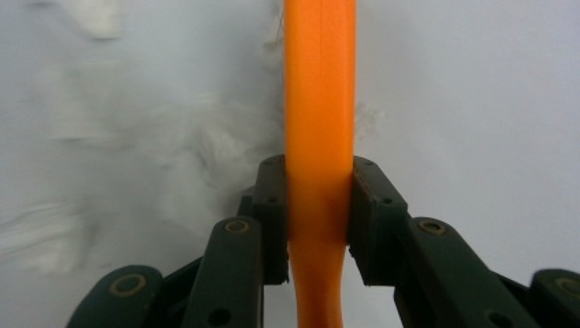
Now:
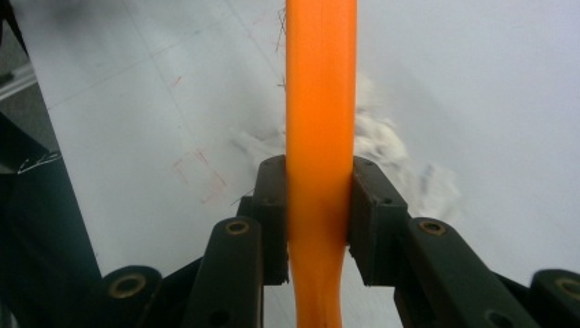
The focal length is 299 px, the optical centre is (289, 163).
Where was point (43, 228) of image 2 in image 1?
out of view
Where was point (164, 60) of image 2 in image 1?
out of view
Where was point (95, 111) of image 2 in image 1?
out of view
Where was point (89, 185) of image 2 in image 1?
out of view
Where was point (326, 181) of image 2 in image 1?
moved
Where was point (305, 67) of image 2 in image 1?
moved
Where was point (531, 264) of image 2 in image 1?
hidden
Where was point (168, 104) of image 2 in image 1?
out of view
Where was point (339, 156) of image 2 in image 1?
moved
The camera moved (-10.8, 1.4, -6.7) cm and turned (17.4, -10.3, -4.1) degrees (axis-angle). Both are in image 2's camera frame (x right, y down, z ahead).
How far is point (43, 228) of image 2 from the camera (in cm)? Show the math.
Same point in image 1: out of view, so can't triangulate
Depth by eye ≈ 31.6 cm
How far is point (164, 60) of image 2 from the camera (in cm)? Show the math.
Same point in image 1: out of view, so can't triangulate
Depth by eye ≈ 28.2 cm
